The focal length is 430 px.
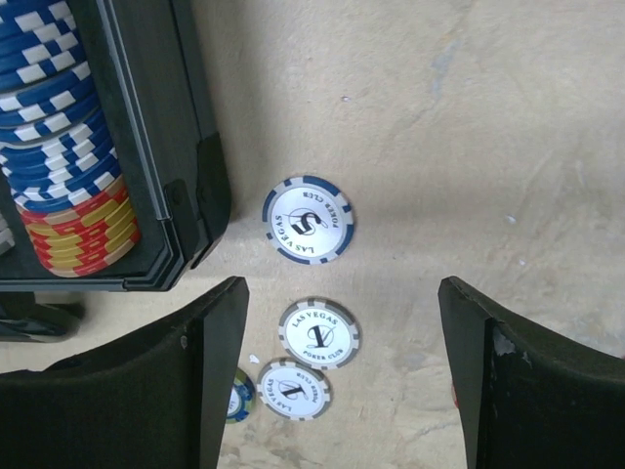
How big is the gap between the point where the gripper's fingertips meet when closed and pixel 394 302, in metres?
0.050

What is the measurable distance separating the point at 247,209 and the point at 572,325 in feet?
0.491

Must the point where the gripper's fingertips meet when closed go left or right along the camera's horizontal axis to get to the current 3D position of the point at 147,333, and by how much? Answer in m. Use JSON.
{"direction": "left", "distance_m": 0.047}

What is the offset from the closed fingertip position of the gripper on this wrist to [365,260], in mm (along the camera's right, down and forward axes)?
(13, -6, 37)

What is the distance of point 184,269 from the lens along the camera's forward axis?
0.496 ft

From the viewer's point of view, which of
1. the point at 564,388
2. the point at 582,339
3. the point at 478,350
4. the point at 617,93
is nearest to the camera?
the point at 564,388

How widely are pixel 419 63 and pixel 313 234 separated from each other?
0.263 ft

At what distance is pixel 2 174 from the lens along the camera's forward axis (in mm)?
150

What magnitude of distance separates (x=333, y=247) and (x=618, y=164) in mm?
114

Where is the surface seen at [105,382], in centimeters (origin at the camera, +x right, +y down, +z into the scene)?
(-3.0, 2.2, 6.4)

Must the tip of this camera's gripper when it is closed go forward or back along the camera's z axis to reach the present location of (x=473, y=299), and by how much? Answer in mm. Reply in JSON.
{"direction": "back", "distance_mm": 35}

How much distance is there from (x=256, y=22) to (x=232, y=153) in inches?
2.03

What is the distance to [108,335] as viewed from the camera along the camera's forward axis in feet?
0.800

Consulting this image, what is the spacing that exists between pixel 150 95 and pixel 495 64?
11.4cm

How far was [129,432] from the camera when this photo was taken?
71mm

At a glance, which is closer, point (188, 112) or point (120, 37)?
point (120, 37)

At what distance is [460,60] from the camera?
146 millimetres

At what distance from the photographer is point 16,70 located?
4.69 inches

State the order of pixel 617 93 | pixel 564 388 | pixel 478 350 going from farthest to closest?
pixel 617 93, pixel 478 350, pixel 564 388

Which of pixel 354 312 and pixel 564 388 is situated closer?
pixel 564 388

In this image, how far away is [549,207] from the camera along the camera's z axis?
0.513 ft

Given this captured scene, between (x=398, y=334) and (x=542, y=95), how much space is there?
0.117 meters

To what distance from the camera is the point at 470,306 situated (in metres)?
0.109

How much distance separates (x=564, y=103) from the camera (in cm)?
14.2

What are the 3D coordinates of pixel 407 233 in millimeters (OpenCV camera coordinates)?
(40, -1, 175)

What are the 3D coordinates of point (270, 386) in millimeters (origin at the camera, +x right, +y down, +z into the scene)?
(-22, 80, 226)

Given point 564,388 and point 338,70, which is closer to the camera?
point 564,388
